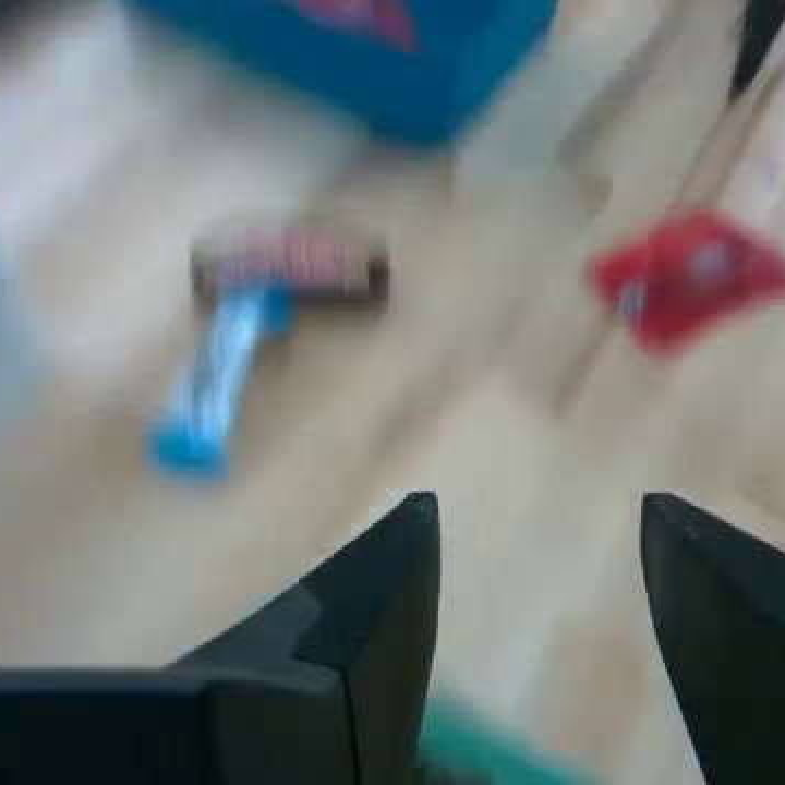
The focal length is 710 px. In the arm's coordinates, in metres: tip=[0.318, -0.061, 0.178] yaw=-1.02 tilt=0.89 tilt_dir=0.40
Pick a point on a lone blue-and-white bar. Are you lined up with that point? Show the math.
Lone blue-and-white bar: at (212, 397)
Where the gripper would land if lowered vertically: (421, 694)
Error right in the picture ≈ -0.094 m
Error up in the picture ≈ 0.111 m
Picture right, in the arm's axes = (cos(yaw), sin(yaw)) = (cos(-1.02), sin(-1.02)) = (0.523, -0.852)
Picture up, in the arm's axes = (-sin(yaw), cos(yaw)) = (0.852, 0.523)
Move = error right × picture right + error up × picture up = -0.094 × (0.523, -0.852) + 0.111 × (0.852, 0.523) = (0.045, 0.138) m
Goal = tip + move = (0.318, -0.061) + (0.045, 0.138) = (0.363, 0.077) m
Distance to move = √(0.045² + 0.138²) = 0.145 m
Lined up (within 0.02 m)? 0.145 ≥ 0.02, so no
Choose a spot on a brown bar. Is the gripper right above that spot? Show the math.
Brown bar: at (293, 260)
Where the gripper would land if lowered vertically: (421, 694)
Error right in the picture ≈ -0.069 m
Error up in the picture ≈ 0.181 m
Picture right, in the arm's axes = (cos(yaw), sin(yaw)) = (cos(-1.02), sin(-1.02)) = (0.523, -0.852)
Picture up, in the arm's axes = (-sin(yaw), cos(yaw)) = (0.852, 0.523)
Move = error right × picture right + error up × picture up = -0.069 × (0.523, -0.852) + 0.181 × (0.852, 0.523) = (0.118, 0.153) m
Goal = tip + move = (0.318, -0.061) + (0.118, 0.153) = (0.436, 0.092) m
Distance to move = √(0.118² + 0.153²) = 0.193 m
Lined up (within 0.02 m)? 0.193 ≥ 0.02, so no
